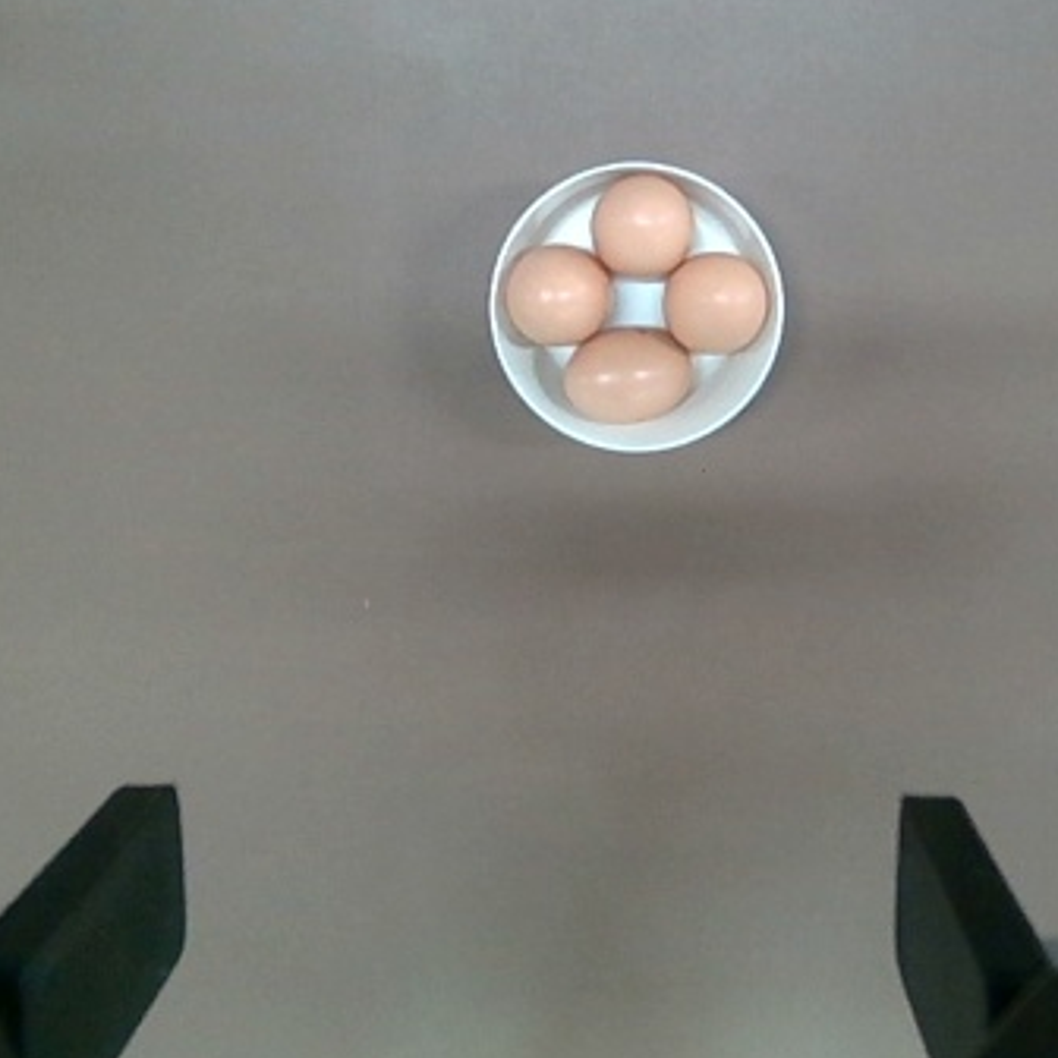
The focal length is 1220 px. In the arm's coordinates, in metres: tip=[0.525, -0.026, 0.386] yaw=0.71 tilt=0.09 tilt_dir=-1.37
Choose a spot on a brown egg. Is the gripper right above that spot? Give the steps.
Brown egg: pixel (628, 379)
Where the gripper would land: (632, 361)
Gap right in the image ≈ -0.002 m
Gap up in the image ≈ -0.007 m
Image right, in the arm's axes = (cos(yaw), sin(yaw)) = (cos(0.71), sin(0.71)) = (0.758, 0.652)
Image up, in the arm's axes = (-sin(yaw), cos(yaw)) = (-0.652, 0.758)
Move = gap right × image right + gap up × image up = -0.002 × (0.758, 0.652) + (-0.007) × (-0.652, 0.758) = (0.003, -0.007) m
Target = tip + move = (0.525, -0.026) + (0.003, -0.007) = (0.528, -0.033) m
Distance to move = √(0.003² + (-0.007)²) = 0.008 m
Lined up (within 0.02 m)? 0.008 < 0.02, so yes
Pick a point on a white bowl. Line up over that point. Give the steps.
White bowl: pixel (555, 221)
Where the gripper would land: (632, 361)
Gap right in the image ≈ -0.033 m
Gap up in the image ≈ 0.056 m
Image right, in the arm's axes = (cos(yaw), sin(yaw)) = (cos(0.71), sin(0.71)) = (0.758, 0.652)
Image up, in the arm's axes = (-sin(yaw), cos(yaw)) = (-0.652, 0.758)
Move = gap right × image right + gap up × image up = -0.033 × (0.758, 0.652) + 0.056 × (-0.652, 0.758) = (-0.062, 0.021) m
Target = tip + move = (0.525, -0.026) + (-0.062, 0.021) = (0.463, -0.005) m
Distance to move = √((-0.062)² + 0.021²) = 0.065 m
Lined up already (within 0.02 m)? 0.065 ≥ 0.02, so no
